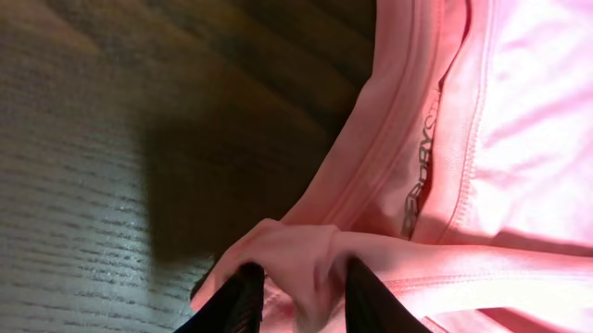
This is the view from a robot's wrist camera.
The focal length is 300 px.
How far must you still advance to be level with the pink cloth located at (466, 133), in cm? 3.7 centimeters in the pointing direction.
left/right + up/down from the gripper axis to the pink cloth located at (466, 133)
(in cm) Move the gripper 6.4 centimeters right and 3.4 centimeters up.
